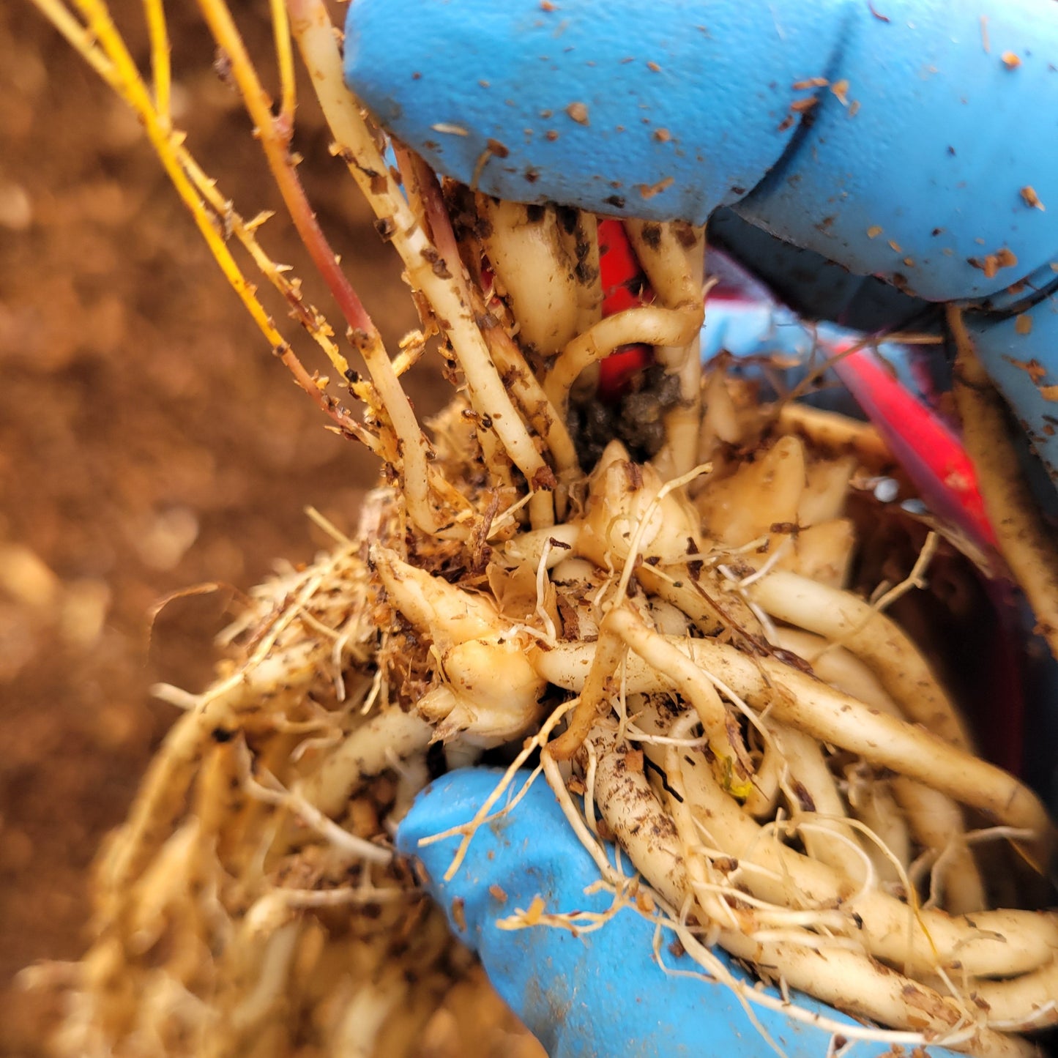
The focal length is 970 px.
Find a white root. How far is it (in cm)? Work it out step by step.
Location: (907, 791)
Opposite edges: (810, 632), (983, 906)
Apparent size = √((983 - 810)² + (906 - 632)²) = 324 px
Real size ≈ 3.5 cm
Distance from the camera = focal length · real size / apparent size = 970 · 3.5 / 324 = 10.5 cm
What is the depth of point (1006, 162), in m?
0.082
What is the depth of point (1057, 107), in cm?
8.1
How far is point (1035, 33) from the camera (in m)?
0.081
